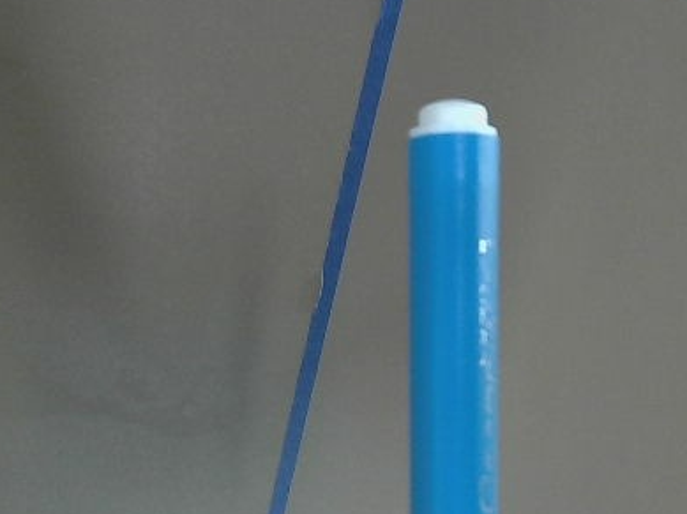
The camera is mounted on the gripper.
what depth is the point at [463, 55] at
1: 159.1 centimetres
2: 77.9 centimetres
3: 38.1 centimetres
4: 325.0 centimetres
-> 3
Looking at this photo, what's the depth of the point at [98, 110]?
1: 36.8 centimetres
2: 69.9 centimetres
3: 132.9 centimetres
4: 252.7 centimetres
-> 1
Please verify whether the lens is less than 30 centimetres from the blue pen at [451, 398].
1: No
2: Yes
-> 2
The point at [39, 122] is how far from the blue pen at [451, 398]?
1: 28.6 centimetres
2: 16.8 centimetres
3: 5.8 centimetres
4: 9.9 centimetres
-> 1
Which is nearer to the camera, would you say: the point at [152, 20] or the point at [657, 83]?
1: the point at [657, 83]
2: the point at [152, 20]
-> 2
Which is closest to the camera between the point at [39, 122] and the point at [286, 306]?
1: the point at [286, 306]
2: the point at [39, 122]
-> 2
